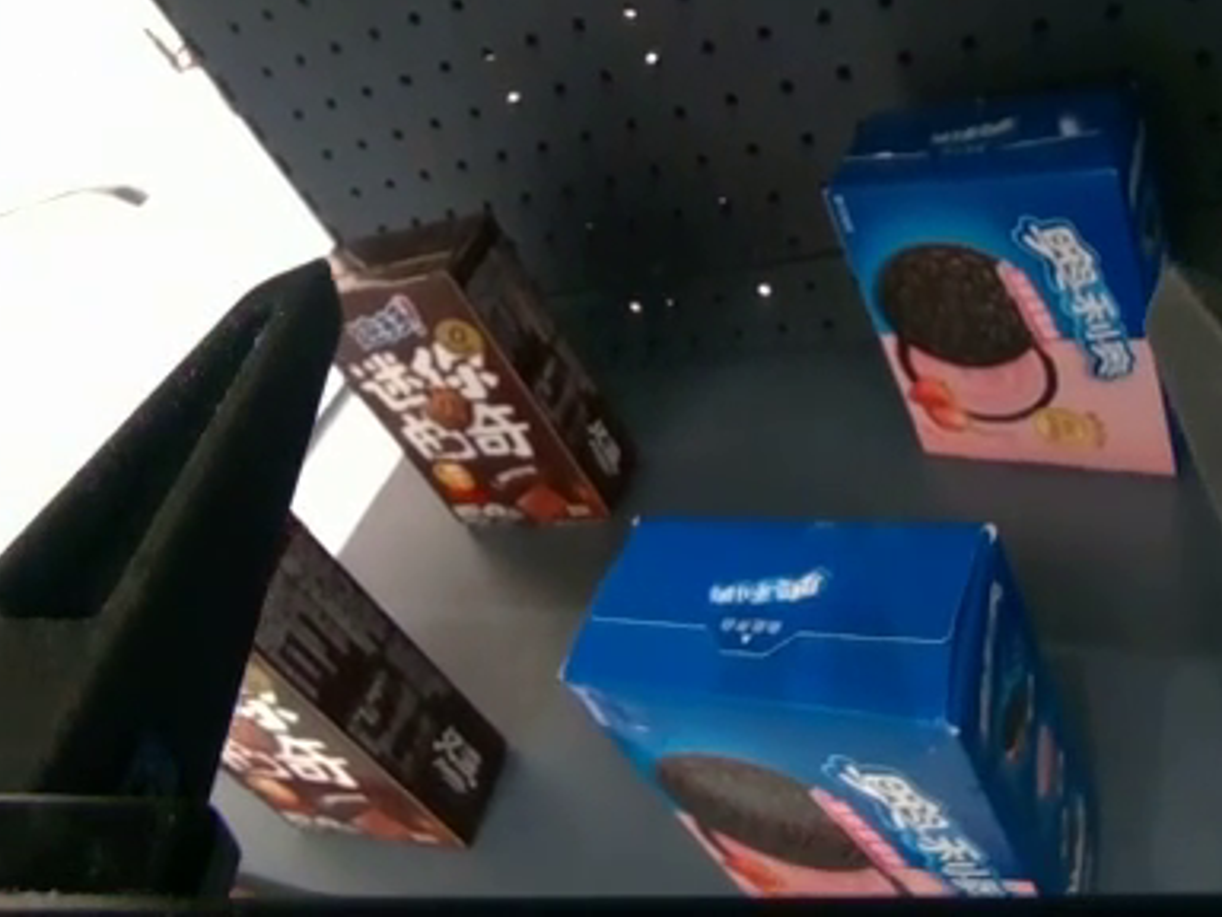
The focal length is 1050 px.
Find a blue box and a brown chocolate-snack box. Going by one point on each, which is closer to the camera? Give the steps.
Blue box: at (991, 195), depth: about 32.3 cm
Brown chocolate-snack box: at (459, 364), depth: about 44.3 cm
Compare the depths: 32.3 < 44.3
Answer: blue box
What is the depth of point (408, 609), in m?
0.501
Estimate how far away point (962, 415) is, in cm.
40.2
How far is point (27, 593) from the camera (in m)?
0.081
